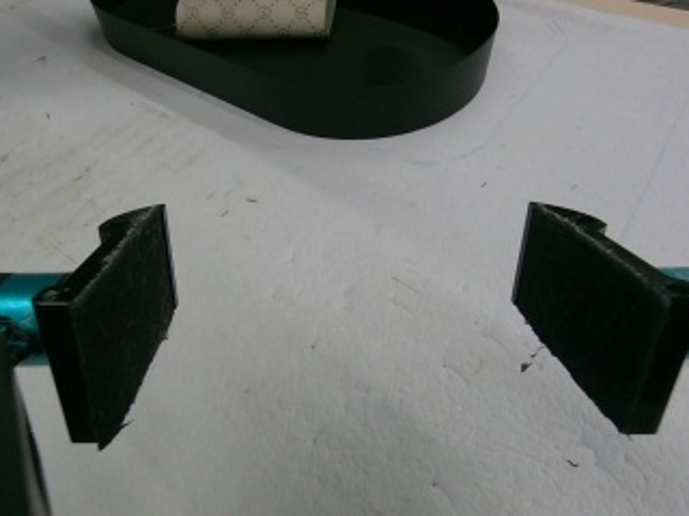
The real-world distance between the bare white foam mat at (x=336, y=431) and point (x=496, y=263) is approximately 9.1 cm.
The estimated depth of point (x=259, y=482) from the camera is 13.7 cm.
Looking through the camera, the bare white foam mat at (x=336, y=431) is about 14.7 cm away.
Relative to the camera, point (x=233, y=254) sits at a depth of 19.4 cm.
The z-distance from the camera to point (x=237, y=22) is 29.7 cm.
